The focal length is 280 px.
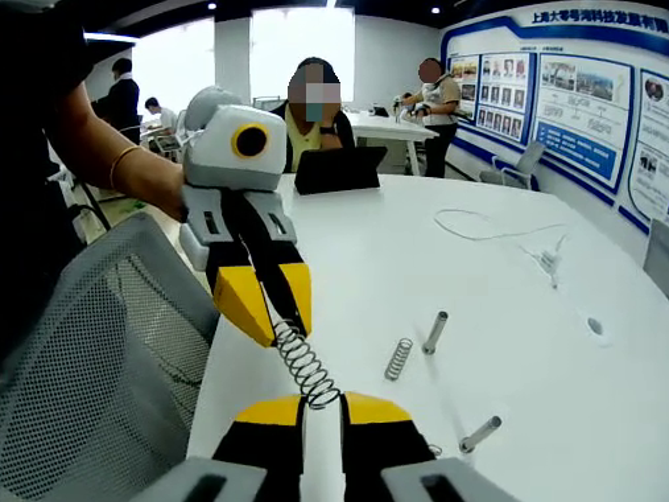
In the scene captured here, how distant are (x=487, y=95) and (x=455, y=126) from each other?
1330 mm

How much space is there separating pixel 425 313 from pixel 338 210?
13.11 inches

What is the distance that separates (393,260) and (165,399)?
0.389 metres

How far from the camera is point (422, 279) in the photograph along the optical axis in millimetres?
411

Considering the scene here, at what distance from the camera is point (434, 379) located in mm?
262

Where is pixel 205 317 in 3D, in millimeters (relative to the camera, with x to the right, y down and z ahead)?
(-164, 84, 319)

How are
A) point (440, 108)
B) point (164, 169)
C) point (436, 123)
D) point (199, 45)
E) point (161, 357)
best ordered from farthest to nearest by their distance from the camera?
1. point (199, 45)
2. point (436, 123)
3. point (440, 108)
4. point (161, 357)
5. point (164, 169)

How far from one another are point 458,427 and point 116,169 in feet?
1.521

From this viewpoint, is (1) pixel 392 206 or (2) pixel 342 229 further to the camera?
(1) pixel 392 206

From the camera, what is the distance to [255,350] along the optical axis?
28.7 centimetres

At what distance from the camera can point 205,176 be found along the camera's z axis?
174mm

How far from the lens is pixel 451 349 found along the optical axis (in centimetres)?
29.7

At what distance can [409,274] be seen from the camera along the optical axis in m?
0.422

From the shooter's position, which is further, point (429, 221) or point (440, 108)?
point (440, 108)

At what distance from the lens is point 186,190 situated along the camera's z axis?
0.174 meters

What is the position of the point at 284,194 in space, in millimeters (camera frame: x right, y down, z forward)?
(-126, -143, 688)

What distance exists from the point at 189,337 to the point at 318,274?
0.206 meters

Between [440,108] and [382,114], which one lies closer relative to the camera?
[440,108]

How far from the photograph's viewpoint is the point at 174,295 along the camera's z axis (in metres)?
0.289

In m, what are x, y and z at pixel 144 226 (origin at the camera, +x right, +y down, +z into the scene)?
(-0.210, -0.030, 0.256)

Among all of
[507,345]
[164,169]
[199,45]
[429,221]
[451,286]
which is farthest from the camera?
[199,45]

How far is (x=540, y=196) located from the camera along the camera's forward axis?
0.885m

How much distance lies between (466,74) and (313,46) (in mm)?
2407
